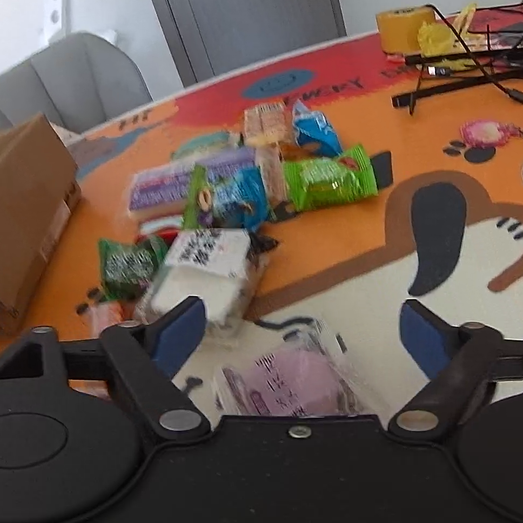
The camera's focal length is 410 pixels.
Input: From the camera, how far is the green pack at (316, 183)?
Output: roughly 0.255 meters
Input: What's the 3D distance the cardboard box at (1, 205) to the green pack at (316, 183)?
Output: roughly 0.238 meters
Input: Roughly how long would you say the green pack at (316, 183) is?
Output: roughly 0.056 meters
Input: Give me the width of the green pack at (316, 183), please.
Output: roughly 0.031 meters
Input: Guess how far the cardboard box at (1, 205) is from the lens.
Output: roughly 0.246 meters
